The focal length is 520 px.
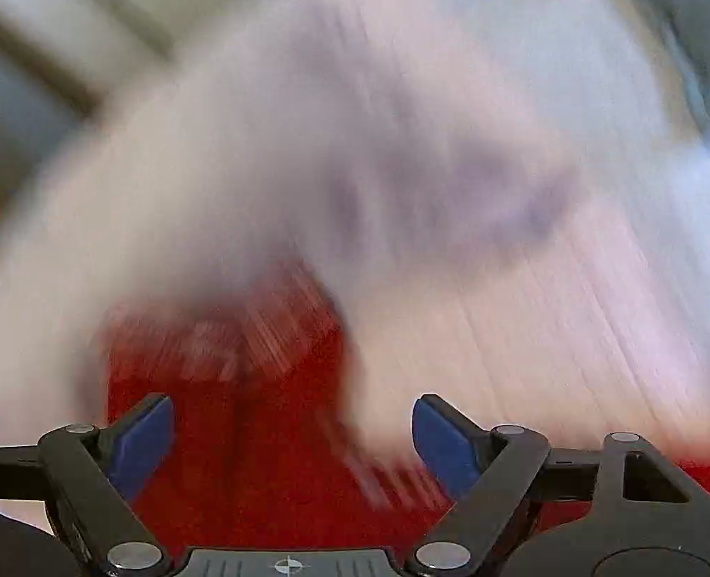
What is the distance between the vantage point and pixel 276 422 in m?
0.278

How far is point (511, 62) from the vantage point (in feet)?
1.014

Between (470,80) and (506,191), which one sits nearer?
(506,191)

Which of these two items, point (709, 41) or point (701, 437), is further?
point (709, 41)

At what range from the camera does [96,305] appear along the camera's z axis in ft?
1.094

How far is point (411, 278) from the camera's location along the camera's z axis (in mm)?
272

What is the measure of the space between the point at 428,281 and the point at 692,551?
0.712 feet

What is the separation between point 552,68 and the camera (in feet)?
0.934

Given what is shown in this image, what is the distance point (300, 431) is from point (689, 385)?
189 millimetres

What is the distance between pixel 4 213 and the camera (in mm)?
1741

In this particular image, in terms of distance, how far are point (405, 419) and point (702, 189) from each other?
6.90 inches

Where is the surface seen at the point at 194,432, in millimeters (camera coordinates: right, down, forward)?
(-95, 87, 299)

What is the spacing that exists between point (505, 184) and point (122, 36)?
157.8cm

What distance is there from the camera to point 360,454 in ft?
0.802

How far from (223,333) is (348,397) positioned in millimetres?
93

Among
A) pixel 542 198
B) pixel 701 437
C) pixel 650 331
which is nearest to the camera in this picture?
pixel 701 437

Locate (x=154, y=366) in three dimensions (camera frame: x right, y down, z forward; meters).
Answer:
(-0.130, 0.051, 0.324)

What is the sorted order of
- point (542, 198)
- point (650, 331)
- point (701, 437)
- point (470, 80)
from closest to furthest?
point (701, 437) → point (650, 331) → point (542, 198) → point (470, 80)

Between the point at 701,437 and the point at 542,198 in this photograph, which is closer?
the point at 701,437

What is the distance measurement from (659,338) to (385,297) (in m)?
0.142

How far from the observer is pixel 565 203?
240mm

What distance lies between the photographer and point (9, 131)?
5.776ft

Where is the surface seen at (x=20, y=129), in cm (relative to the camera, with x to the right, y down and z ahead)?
(-135.1, -65.6, 177.2)
